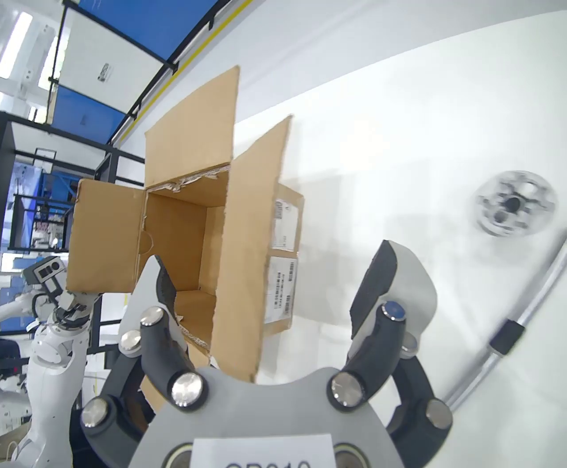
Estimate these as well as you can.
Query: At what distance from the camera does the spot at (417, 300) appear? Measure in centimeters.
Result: The spot at (417, 300) sits about 7.6 cm away.
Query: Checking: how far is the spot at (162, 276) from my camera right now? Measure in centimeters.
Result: The spot at (162, 276) sits about 9.9 cm away.
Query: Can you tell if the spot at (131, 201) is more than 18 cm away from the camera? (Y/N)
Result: Y
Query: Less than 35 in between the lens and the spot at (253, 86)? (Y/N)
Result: N
